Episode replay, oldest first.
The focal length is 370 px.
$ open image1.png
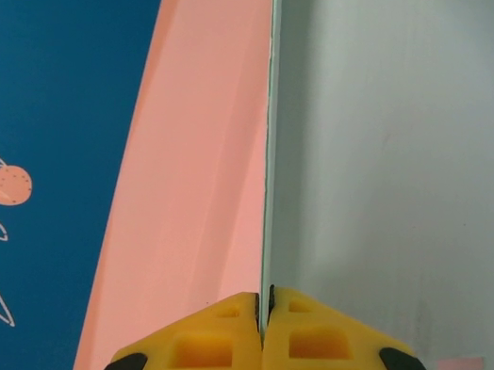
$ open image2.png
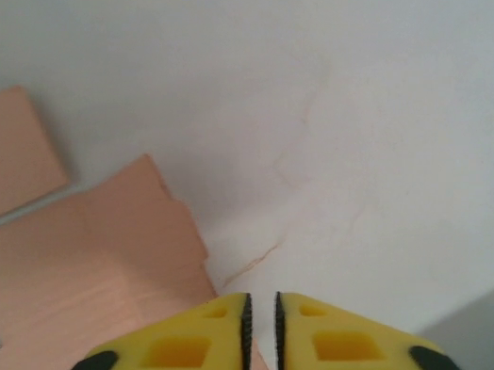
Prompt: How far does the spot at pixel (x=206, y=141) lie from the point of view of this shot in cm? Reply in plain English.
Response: The camera is 13.7 centimeters from the spot at pixel (x=206, y=141).

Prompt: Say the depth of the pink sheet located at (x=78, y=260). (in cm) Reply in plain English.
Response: Looks like 13.1 centimeters.

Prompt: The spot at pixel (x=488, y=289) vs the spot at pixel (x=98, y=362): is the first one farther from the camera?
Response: yes

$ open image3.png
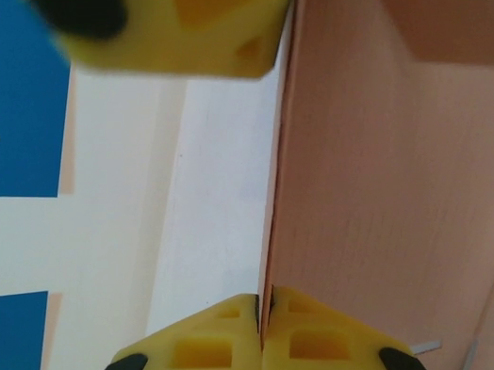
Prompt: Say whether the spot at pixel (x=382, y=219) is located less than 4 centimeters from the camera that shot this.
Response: no

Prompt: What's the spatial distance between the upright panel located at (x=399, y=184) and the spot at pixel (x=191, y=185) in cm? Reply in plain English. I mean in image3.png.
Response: 34.1 centimeters

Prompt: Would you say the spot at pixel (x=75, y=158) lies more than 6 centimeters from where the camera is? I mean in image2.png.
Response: yes

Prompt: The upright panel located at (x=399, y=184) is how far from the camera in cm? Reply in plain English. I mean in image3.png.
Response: The depth is 10.6 centimeters.

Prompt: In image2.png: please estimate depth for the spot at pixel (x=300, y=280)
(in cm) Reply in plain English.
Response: It's 14.2 centimeters away.

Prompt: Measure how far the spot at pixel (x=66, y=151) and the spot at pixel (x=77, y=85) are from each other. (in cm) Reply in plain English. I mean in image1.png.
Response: Looks like 6.3 centimeters.

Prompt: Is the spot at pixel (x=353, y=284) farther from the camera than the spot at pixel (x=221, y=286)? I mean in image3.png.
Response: no

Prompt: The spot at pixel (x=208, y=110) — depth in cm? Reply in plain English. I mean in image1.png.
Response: Roughly 40.1 centimeters from the viewpoint.

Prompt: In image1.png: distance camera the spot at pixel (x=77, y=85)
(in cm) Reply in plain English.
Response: 34.7 centimeters from the camera.

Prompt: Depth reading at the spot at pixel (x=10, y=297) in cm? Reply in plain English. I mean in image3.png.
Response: Estimated at 45.4 centimeters.

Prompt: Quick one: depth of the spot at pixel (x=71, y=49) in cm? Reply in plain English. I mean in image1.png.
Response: It's about 34.1 centimeters away.

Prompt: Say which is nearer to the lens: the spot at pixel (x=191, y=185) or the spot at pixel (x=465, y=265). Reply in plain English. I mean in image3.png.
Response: Should be the spot at pixel (x=465, y=265).

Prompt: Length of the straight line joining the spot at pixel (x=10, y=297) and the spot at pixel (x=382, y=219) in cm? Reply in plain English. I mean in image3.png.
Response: 49.0 centimeters or so.

